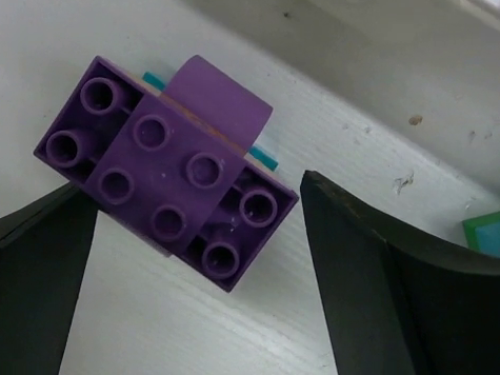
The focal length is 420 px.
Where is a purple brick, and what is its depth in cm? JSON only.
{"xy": [171, 177], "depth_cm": 10.7}
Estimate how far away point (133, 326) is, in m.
0.191
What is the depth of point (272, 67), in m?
0.179
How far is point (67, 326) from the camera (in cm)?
12.4
